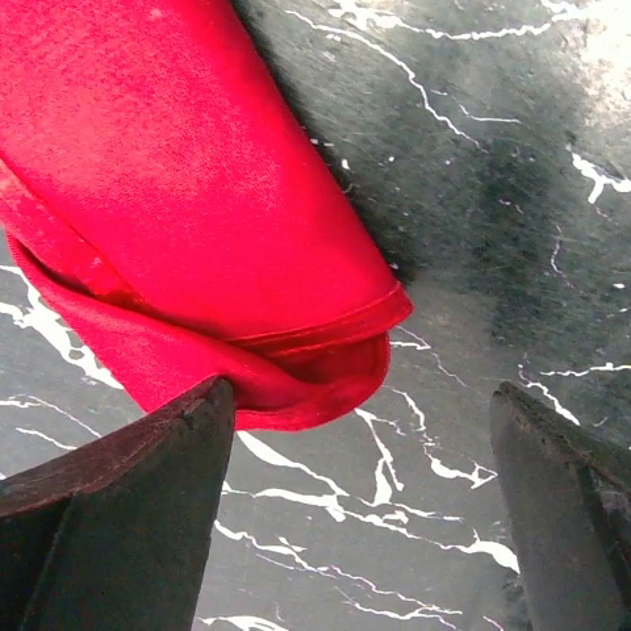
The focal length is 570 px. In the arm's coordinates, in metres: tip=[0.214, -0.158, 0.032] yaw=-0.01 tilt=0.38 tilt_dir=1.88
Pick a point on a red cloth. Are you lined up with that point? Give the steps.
Red cloth: at (97, 111)
Going straight down, the gripper lands at: (361, 377)
Error right in the picture: about -0.058 m
Error up in the picture: about 0.068 m
Picture right, in the arm's axes = (cos(yaw), sin(yaw)) = (cos(-0.01), sin(-0.01)) = (1.000, -0.010)
Picture up, in the arm's axes = (-sin(yaw), cos(yaw)) = (0.010, 1.000)
Move = error right * picture right + error up * picture up = -0.058 * (1.000, -0.010) + 0.068 * (0.010, 1.000) = (-0.057, 0.069) m
Goal = tip + move = (0.214, -0.158) + (-0.057, 0.069) = (0.157, -0.089) m
Distance to move = sqrt((-0.057)^2 + 0.069^2) = 0.089 m
Lined up (within 0.02 m)? 0.089 >= 0.02, so no
